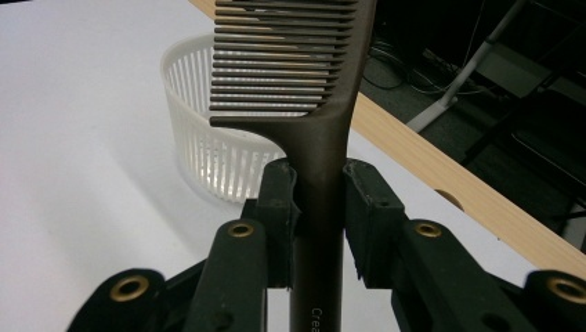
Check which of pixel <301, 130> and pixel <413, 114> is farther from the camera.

pixel <413, 114>

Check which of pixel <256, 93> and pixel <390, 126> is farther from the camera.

pixel <390, 126>

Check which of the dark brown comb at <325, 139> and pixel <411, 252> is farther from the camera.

the dark brown comb at <325, 139>

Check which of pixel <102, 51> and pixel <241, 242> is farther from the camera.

pixel <102, 51>

